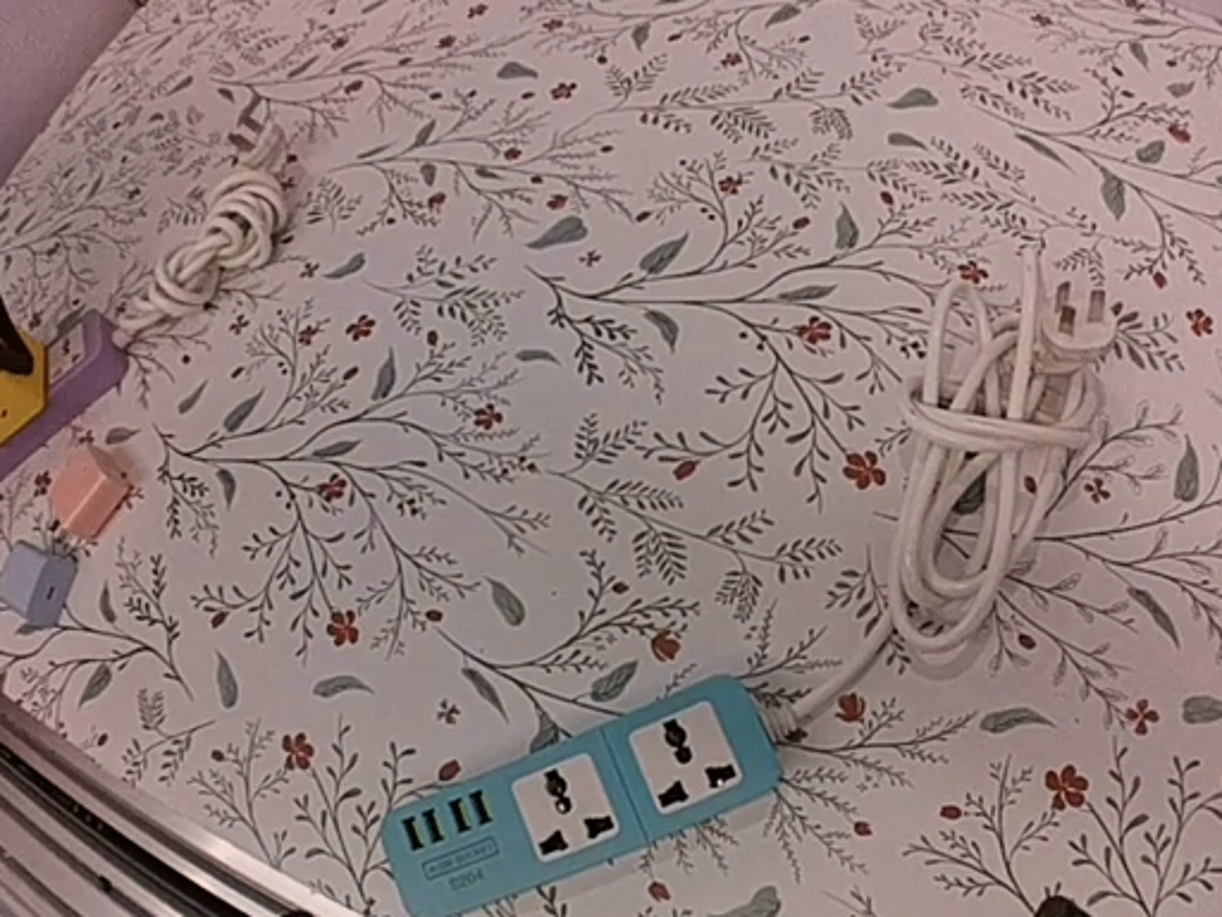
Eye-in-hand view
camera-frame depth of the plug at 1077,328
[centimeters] 30.6 centimeters
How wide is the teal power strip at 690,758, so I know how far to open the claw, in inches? 1.9 inches
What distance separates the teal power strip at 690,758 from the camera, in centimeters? 29.5 centimeters
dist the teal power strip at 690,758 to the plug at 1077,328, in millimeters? 237 millimeters
